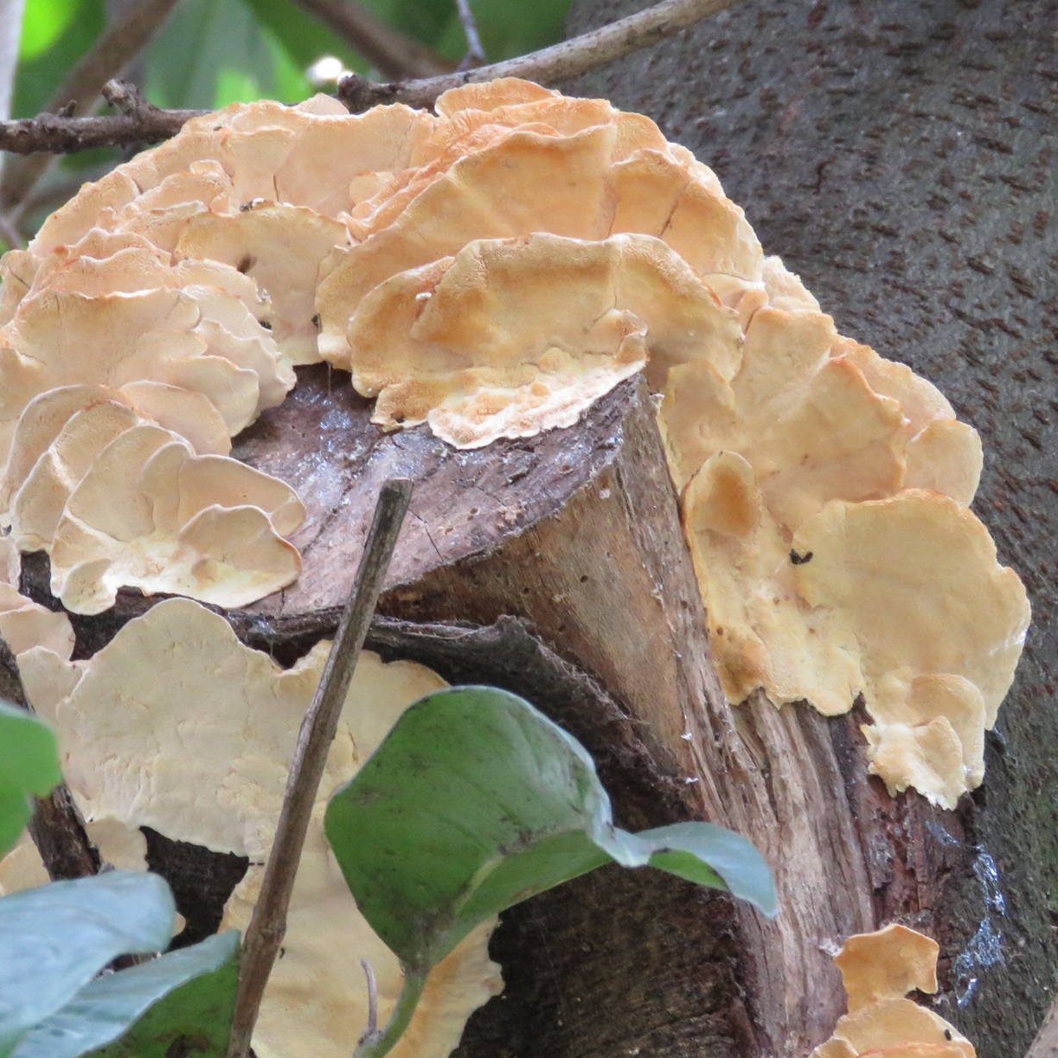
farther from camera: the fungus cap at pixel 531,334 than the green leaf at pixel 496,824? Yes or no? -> Yes
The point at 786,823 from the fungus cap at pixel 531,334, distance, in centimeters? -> Straight line: 17.3 cm.
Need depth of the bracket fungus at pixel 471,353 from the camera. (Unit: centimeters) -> That's 63.6 cm.
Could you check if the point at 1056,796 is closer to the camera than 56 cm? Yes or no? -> No
